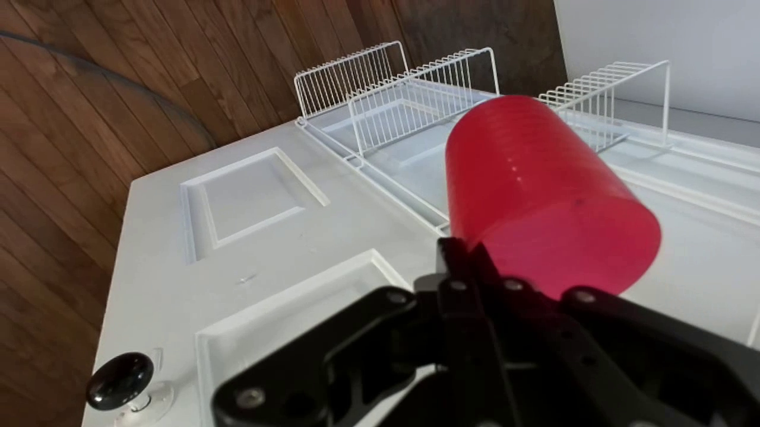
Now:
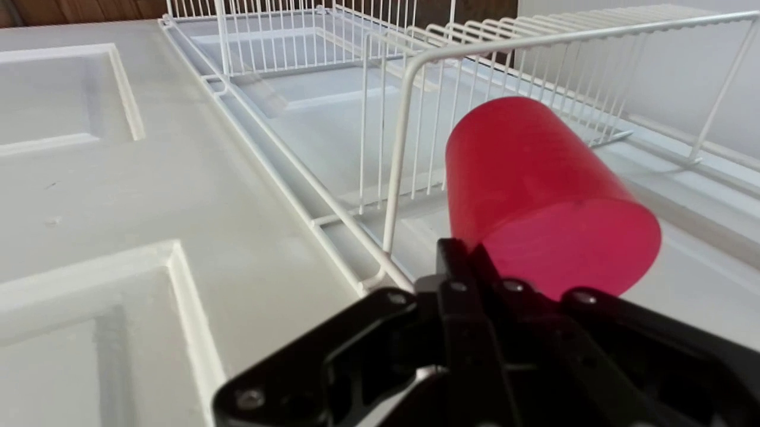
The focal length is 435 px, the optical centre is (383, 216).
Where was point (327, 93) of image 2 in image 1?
[422, 150]
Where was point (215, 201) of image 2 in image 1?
[383, 228]
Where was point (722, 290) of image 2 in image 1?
[666, 220]
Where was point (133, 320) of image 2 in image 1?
[368, 284]
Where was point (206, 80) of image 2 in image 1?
[347, 160]
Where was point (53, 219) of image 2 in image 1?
[310, 251]
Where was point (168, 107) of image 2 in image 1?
[332, 181]
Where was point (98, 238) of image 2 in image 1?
[336, 255]
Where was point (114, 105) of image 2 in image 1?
[302, 187]
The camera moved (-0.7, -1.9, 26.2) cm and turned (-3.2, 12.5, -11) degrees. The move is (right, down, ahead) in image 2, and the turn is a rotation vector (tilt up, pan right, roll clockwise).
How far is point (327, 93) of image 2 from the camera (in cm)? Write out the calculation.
Match in image 1: (422, 150)
Lens distortion: small
Corrected for the turn = (422, 150) rotated by (3.2, -12.5, 11) degrees = (342, 124)
Parallax in y = 124 − 93 = 31 px
Pixels from centre = 124 − 216 = -92 px
Depth = (focal length × move down − pixels from centre × move ahead) ÷ parallax = (435 × (-1.9) − (-92) × 26.2) ÷ 31 = (-826.5 − (-2410.4)) ÷ 31 = 1583.9 ÷ 31 = 51.1 cm
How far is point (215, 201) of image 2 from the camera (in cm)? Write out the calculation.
Match in image 1: (383, 228)
Lens distortion: small
Corrected for the turn = (383, 228) rotated by (3.2, -12.5, 11) degrees = (287, 194)
Parallax in x = 287 − 215 = 72 px
Pixels from centre = 287 − 383 = -96 px
Depth = (focal length × move right − pixels from centre × move ahead) ÷ parallax = (435 × (-0.7) − (-96) × 26.2) ÷ 72 = (-304.5 − (-2515.2)) ÷ 72 = 2210.7 ÷ 72 = 30.7 cm
